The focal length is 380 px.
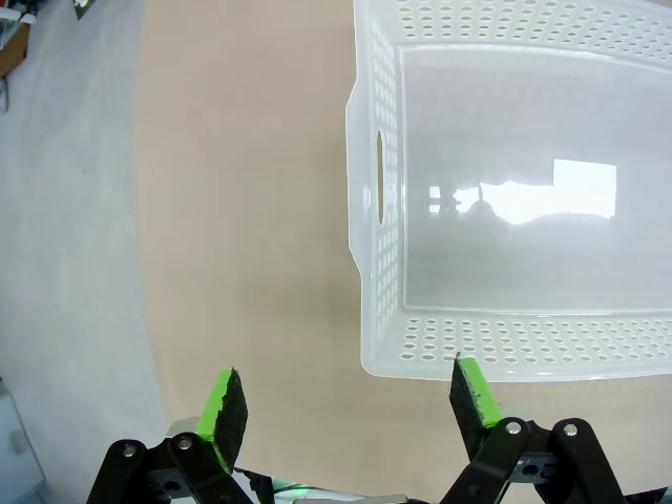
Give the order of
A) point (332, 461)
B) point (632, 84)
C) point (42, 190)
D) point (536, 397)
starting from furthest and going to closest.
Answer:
point (42, 190), point (332, 461), point (536, 397), point (632, 84)

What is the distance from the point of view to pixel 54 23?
4.477ft

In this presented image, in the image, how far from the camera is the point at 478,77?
0.223 metres

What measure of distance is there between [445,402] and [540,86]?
24.2 centimetres

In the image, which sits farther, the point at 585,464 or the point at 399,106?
the point at 399,106

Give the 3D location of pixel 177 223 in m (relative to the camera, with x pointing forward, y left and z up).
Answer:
(0.308, 0.136, 0.029)

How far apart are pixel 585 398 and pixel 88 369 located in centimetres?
214.6

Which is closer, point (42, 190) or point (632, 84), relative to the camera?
point (632, 84)

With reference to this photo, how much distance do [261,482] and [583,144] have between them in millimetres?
419

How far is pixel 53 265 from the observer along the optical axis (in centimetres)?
161.1

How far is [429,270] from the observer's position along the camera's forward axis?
10.20 inches

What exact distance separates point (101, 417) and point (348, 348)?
2157mm

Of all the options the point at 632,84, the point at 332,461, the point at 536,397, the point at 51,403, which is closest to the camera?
the point at 632,84

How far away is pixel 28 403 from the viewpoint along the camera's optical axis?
207.8 cm

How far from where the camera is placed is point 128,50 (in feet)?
4.151

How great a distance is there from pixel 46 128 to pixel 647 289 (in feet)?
7.327

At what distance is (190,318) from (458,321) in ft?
0.747

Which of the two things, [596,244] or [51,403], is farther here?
[51,403]

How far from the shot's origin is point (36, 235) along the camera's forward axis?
5.316 ft

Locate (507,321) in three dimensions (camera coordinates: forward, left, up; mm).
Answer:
(241, -118, -44)

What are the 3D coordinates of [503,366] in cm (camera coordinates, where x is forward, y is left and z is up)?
(19.0, -9.2, -6.0)

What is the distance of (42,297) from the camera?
5.569 feet

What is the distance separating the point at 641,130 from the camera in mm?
195
